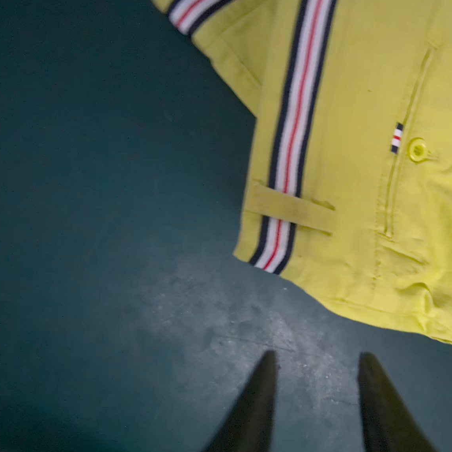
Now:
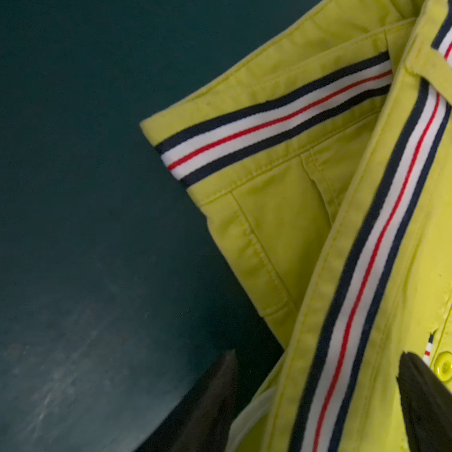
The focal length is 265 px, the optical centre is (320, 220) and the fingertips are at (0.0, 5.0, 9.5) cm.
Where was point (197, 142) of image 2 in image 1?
[189, 0]
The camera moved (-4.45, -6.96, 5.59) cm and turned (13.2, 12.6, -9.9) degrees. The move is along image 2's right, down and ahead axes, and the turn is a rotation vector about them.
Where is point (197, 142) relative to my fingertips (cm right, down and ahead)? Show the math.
Same point in image 1: (189, 0)
Lens distortion: small, but non-square pixels can throw off triangulation
Depth ≈ 11.4 cm
Right of the camera ≈ -5.3 cm
Down from the camera ≈ -3.2 cm
From the fingertips = (right, down, depth) - fingertips = (-5.3, -3.2, 11.4) - (0.0, 5.0, 9.5) = (-5.3, -8.2, 1.9) cm
Between the fingers? no
